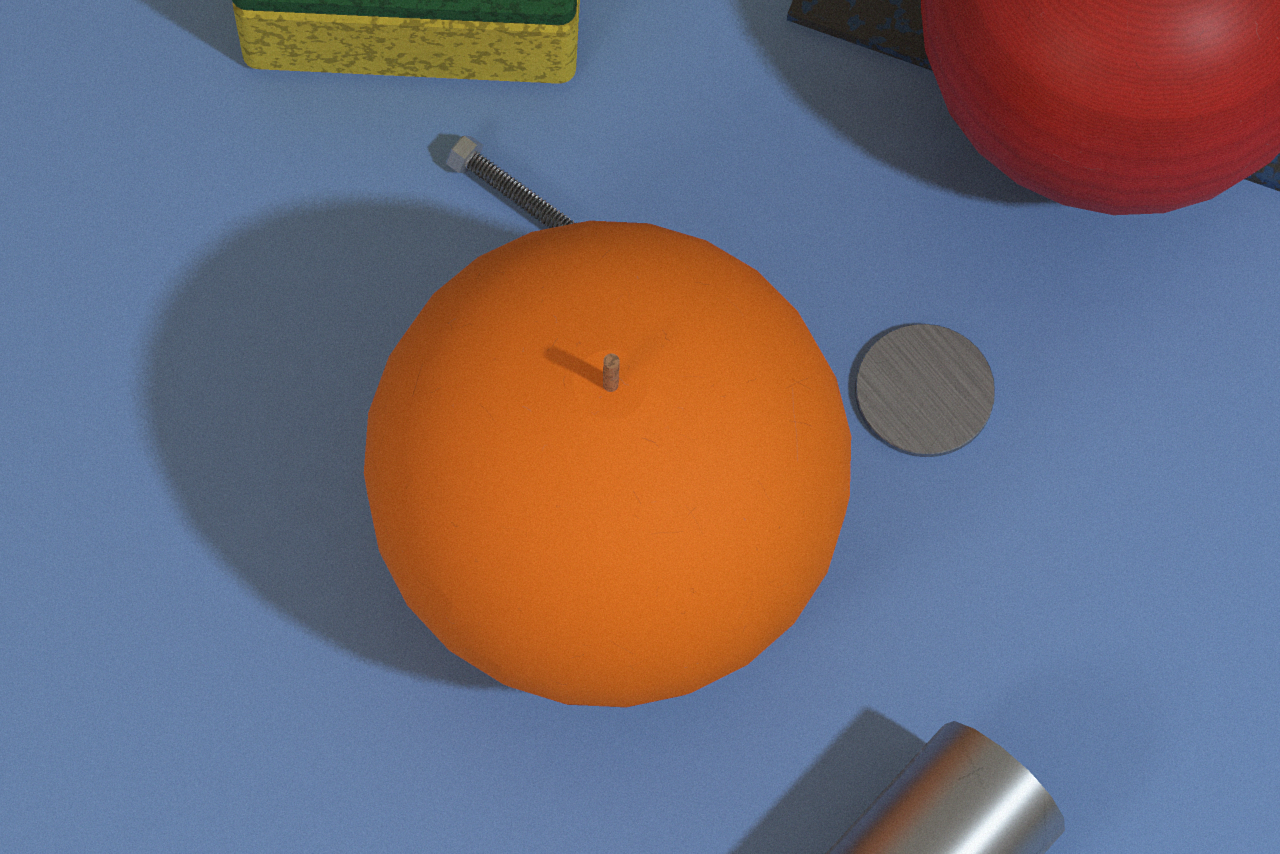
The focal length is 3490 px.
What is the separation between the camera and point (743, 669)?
610 mm

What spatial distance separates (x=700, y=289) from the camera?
1.838 feet

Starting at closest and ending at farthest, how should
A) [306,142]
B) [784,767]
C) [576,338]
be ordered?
[576,338]
[784,767]
[306,142]

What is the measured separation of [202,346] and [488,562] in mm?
102

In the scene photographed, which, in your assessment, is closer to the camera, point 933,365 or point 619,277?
point 619,277

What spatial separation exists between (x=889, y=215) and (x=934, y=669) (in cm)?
8.7

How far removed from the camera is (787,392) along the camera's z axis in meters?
0.56

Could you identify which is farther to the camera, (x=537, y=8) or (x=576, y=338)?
(x=537, y=8)

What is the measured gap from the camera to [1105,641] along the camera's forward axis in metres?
0.61

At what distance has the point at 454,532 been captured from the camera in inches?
21.76

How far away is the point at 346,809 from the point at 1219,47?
0.644ft

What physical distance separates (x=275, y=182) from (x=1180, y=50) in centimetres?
16.8

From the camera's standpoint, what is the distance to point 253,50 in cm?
63.9

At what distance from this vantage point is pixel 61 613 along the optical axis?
61.1cm

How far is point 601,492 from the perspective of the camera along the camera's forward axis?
54.4 cm

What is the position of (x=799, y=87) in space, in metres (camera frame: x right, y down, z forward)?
(0.030, -0.063, 0.649)

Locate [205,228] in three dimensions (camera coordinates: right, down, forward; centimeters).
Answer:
(-7.9, -3.6, 63.7)
